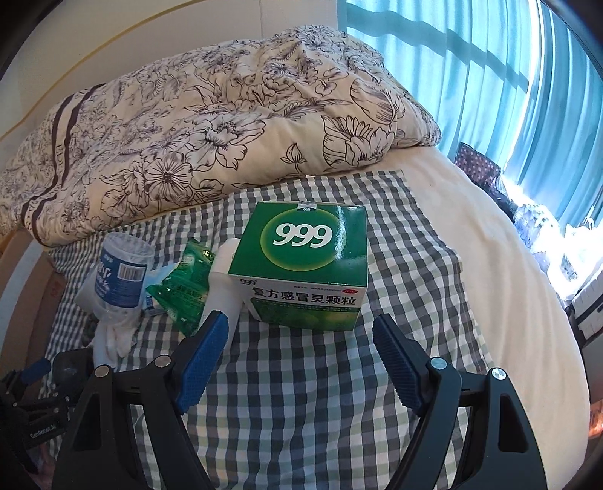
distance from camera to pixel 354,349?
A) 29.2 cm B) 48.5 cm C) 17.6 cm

C) 17.6 cm

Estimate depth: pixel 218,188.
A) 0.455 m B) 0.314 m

B) 0.314 m

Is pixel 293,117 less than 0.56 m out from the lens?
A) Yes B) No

A) Yes

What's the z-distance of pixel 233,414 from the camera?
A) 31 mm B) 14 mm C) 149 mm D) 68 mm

C) 149 mm

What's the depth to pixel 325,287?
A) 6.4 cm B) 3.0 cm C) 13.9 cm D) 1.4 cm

C) 13.9 cm

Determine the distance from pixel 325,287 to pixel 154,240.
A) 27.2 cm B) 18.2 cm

A) 27.2 cm

